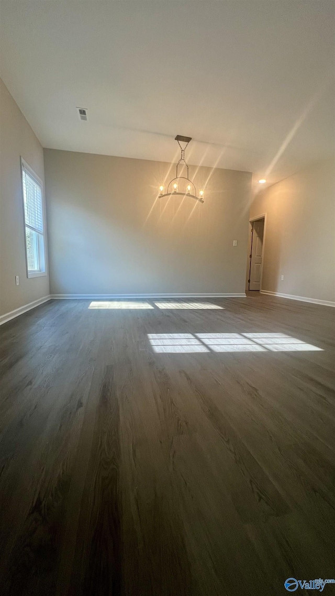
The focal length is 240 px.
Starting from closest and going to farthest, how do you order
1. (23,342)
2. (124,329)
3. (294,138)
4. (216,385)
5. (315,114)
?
1. (216,385)
2. (23,342)
3. (124,329)
4. (315,114)
5. (294,138)

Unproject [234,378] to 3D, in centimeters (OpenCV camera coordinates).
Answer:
(44, 53, 153)

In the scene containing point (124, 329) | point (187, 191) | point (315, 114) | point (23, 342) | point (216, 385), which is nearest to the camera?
point (216, 385)

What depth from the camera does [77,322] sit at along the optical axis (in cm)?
291

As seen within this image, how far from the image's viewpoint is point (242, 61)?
2.51m

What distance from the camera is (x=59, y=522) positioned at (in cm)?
65

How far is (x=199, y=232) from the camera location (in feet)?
17.7

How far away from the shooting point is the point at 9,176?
3.01m

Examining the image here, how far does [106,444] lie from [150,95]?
3787mm

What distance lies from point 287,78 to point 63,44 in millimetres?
2458

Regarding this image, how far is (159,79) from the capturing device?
2746 millimetres

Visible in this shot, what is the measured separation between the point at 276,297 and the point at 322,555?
5.84 meters

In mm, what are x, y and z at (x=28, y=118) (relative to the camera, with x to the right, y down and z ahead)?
(-2116, -2727, 3570)

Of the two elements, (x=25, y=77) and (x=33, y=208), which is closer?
(x=25, y=77)

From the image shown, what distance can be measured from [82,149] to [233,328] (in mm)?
4365

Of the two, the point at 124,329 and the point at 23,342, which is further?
the point at 124,329

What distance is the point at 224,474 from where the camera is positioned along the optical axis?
82 cm

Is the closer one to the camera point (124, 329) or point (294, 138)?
point (124, 329)

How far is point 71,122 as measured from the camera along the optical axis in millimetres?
3654

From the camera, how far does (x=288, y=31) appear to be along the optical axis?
86.3 inches

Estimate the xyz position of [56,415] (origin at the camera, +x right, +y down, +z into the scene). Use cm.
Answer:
(-53, 56, 113)

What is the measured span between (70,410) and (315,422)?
1.18m

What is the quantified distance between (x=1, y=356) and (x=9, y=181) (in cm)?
238
